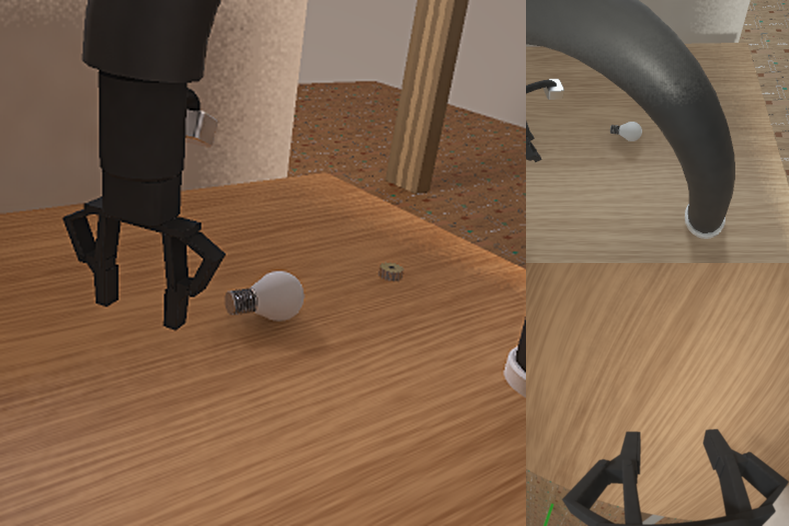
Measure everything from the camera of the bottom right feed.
1. Which is closer to the camera if you compare the spot at (647, 274) and the spot at (675, 440)?
the spot at (647, 274)
2. Work out how far the spot at (531, 344) is from the camera's viewpoint.
19.0 cm
3. Please determine how far apart the spot at (781, 518) and the spot at (531, 344) are.
71.0 cm
4. need distance the spot at (777, 453) to the spot at (647, 274)
40.7 cm
